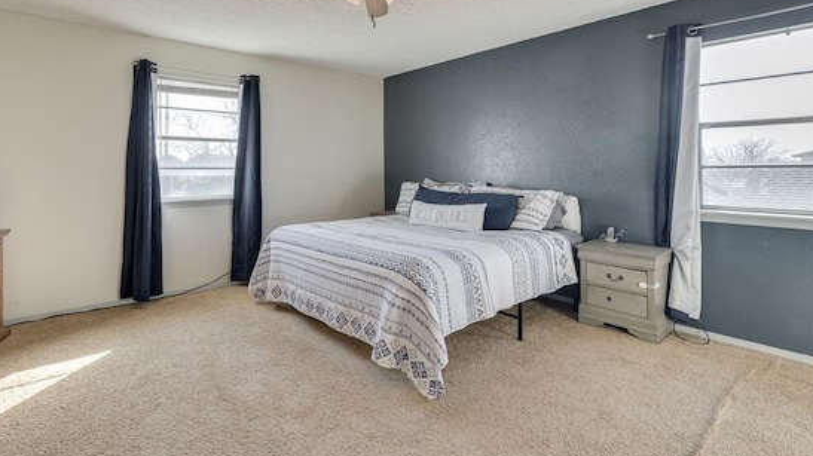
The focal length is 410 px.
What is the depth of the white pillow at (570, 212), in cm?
343.0
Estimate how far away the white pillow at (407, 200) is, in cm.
444.9
